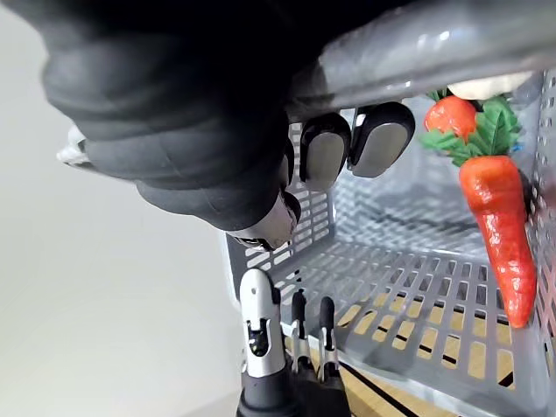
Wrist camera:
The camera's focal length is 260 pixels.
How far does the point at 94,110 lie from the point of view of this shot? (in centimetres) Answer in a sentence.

The depth of the point at 94,110 is 4.7 cm.

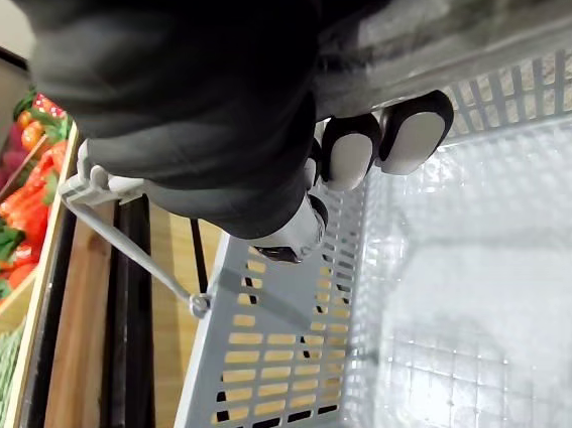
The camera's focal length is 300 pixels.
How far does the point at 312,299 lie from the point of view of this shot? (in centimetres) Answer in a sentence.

The depth of the point at 312,299 is 28.9 cm.

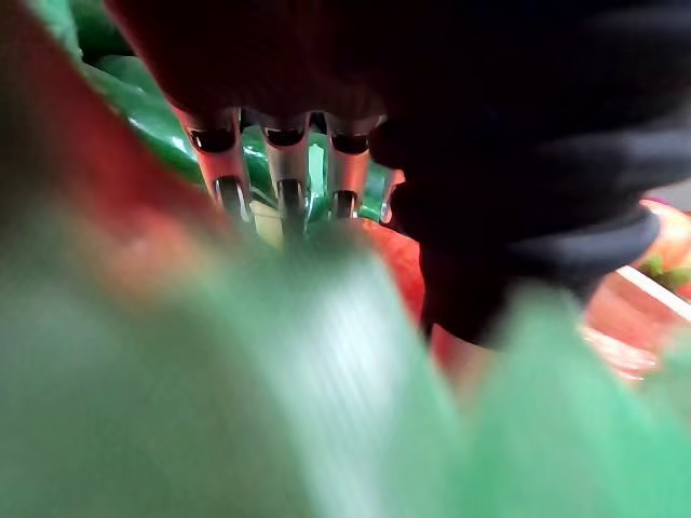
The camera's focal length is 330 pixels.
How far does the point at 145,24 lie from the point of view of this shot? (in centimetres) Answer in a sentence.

The depth of the point at 145,24 is 6.4 cm.

